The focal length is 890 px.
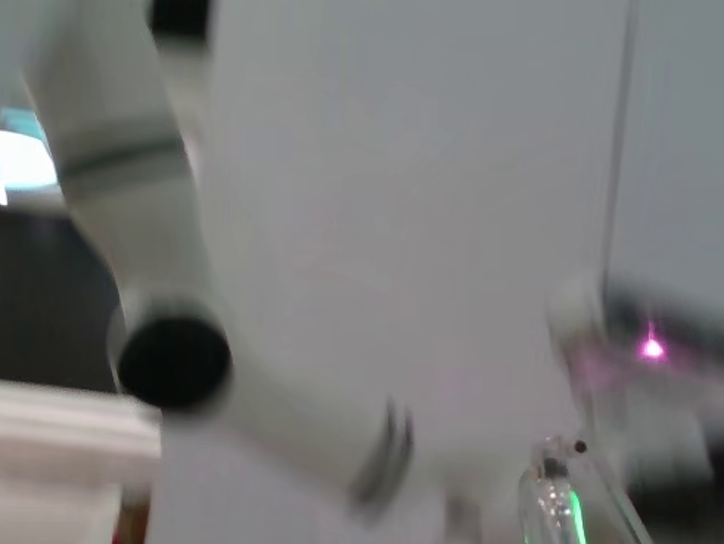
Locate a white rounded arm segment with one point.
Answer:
[196, 336]

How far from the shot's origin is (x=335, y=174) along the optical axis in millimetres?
874

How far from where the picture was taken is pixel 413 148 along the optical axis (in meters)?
0.865

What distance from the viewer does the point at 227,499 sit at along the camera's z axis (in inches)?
34.12

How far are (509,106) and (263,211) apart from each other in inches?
10.18

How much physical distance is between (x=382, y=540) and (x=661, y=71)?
514 mm

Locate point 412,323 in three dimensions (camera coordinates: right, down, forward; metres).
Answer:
(0.048, 0.050, 0.852)

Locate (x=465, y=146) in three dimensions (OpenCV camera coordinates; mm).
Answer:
(99, -120, 857)

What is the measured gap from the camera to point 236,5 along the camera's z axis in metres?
0.903

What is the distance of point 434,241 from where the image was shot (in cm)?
85.5

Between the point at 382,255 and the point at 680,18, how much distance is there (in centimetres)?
35.5

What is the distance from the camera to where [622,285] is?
0.826 metres

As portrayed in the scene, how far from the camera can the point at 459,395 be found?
840 millimetres

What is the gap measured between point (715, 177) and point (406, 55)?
314 mm

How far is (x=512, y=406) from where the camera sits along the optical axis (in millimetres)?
832
